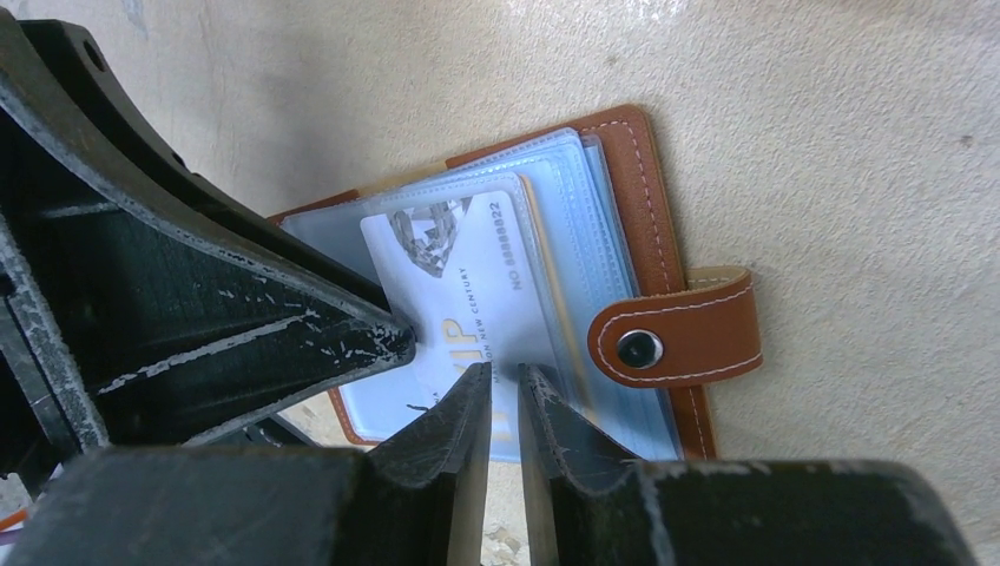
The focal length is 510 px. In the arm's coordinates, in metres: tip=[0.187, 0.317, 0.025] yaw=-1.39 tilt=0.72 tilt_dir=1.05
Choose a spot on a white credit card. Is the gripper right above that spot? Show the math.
White credit card: at (454, 290)
Going straight down, the gripper lands at: (514, 372)
Offset right in the image ≈ -0.018 m
Offset up in the image ≈ 0.023 m
Image right, in the arm's axes = (cos(yaw), sin(yaw)) = (cos(-1.39), sin(-1.39)) = (0.180, -0.984)
Image up, in the arm's axes = (-sin(yaw), cos(yaw)) = (0.984, 0.180)
Move = offset right · image right + offset up · image up = -0.018 · (0.180, -0.984) + 0.023 · (0.984, 0.180) = (0.019, 0.022) m
Target = tip + move = (0.187, 0.317) + (0.019, 0.022) = (0.206, 0.339) m
Distance to move = √(0.019² + 0.022²) = 0.029 m
Lined up (within 0.02 m)? 0.029 ≥ 0.02, so no
